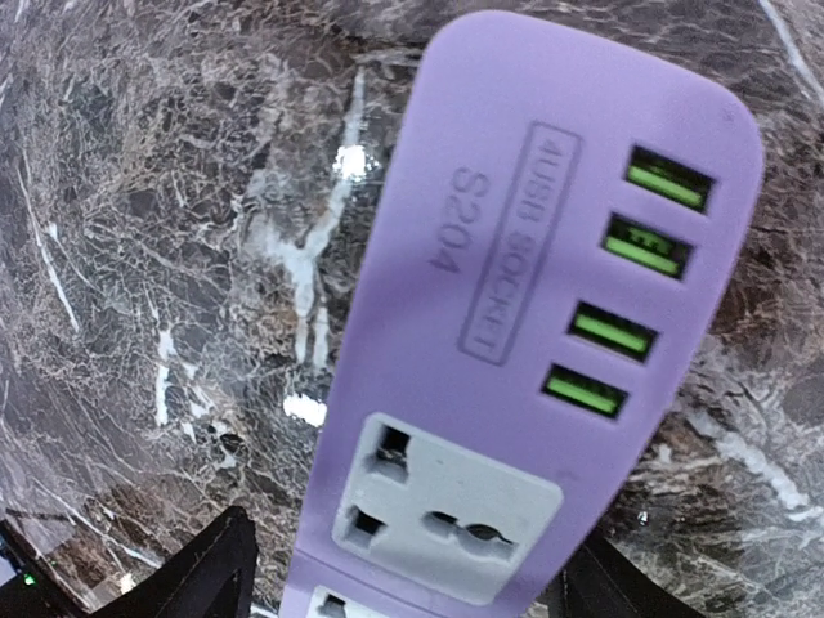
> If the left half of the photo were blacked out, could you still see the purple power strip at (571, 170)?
Yes
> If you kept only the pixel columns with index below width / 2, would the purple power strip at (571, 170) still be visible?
No
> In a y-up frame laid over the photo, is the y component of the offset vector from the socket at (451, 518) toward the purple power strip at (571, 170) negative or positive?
Positive
